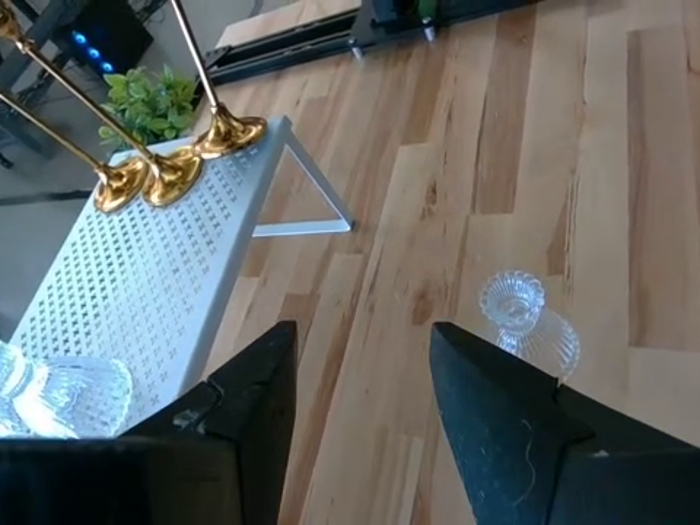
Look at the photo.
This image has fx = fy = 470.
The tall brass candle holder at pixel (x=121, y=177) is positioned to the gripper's left.
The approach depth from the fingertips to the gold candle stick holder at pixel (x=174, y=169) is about 331mm.
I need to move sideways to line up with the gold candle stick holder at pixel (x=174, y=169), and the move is 141mm left.
